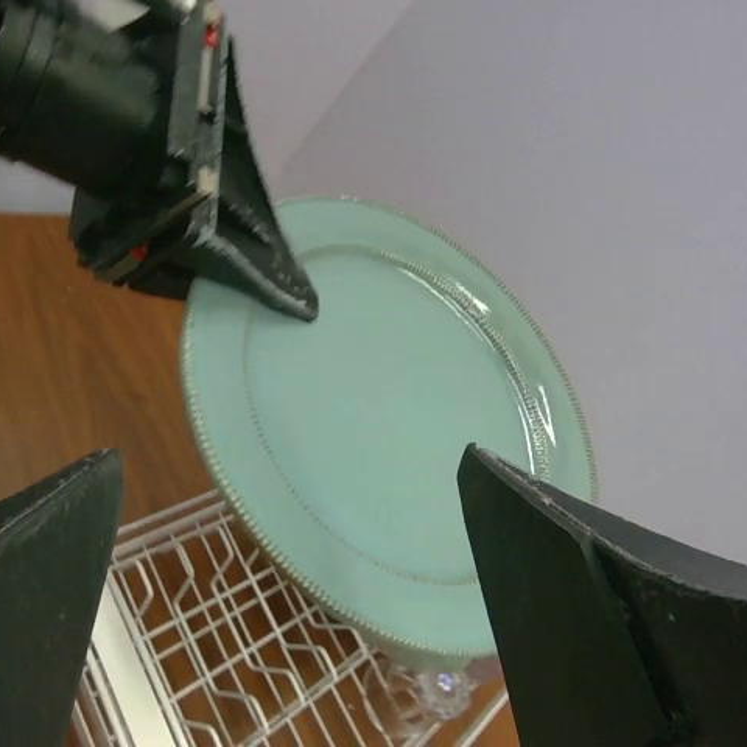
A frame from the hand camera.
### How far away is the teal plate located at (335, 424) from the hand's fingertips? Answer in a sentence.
The distance from the fingertips to the teal plate located at (335, 424) is 4.5 in.

